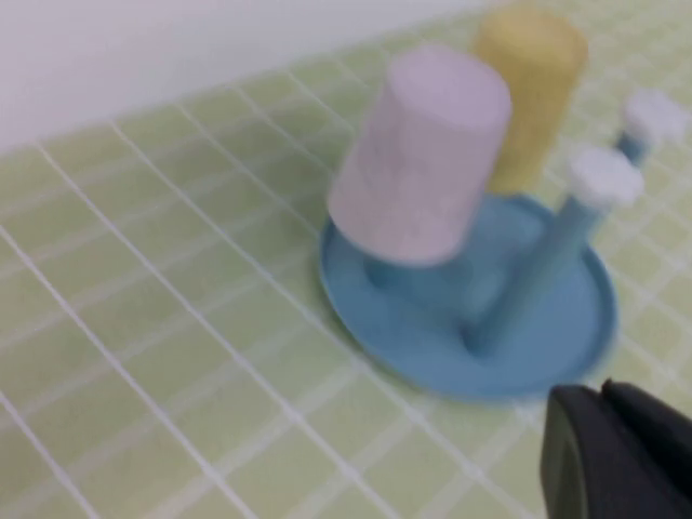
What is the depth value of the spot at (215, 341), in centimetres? about 35.2 cm
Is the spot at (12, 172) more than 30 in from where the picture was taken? no
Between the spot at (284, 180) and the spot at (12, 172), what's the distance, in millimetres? about 169 mm
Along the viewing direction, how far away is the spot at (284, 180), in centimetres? about 45.2 cm
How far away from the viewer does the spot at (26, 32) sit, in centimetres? about 36.7 cm
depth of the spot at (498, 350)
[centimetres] about 37.9 cm
